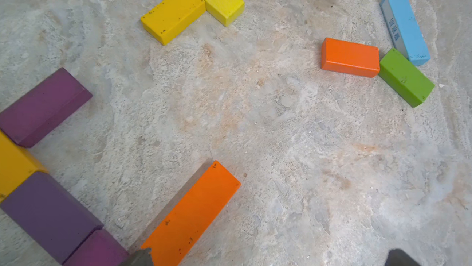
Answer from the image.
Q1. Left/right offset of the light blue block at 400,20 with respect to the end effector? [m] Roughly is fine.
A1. Right: 0.15 m.

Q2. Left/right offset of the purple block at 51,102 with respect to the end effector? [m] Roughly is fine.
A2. Left: 0.17 m.

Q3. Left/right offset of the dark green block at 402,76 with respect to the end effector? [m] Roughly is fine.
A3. Right: 0.14 m.

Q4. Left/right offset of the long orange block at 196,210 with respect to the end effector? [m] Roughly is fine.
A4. Left: 0.06 m.

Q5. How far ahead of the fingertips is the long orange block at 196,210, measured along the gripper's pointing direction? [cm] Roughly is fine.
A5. ~7 cm.

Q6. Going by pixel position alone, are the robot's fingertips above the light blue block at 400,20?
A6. No.

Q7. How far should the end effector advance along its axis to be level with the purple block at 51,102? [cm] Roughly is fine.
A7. ~11 cm.

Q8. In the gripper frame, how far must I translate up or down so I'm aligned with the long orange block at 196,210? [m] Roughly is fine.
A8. Down: 0.05 m.

